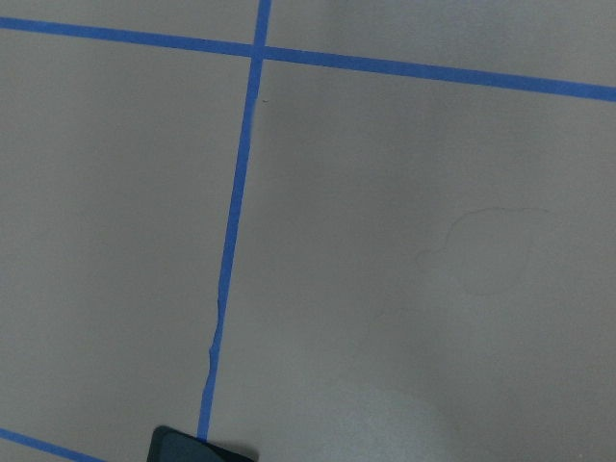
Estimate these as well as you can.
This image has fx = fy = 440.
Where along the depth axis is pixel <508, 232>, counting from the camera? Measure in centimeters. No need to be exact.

34 centimeters

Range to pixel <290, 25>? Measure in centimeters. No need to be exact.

35 centimeters

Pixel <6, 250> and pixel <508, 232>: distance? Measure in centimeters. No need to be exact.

45 centimeters

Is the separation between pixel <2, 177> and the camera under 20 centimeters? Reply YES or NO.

NO

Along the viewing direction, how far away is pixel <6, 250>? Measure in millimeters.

427 millimeters

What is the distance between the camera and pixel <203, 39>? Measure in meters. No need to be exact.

0.37 meters

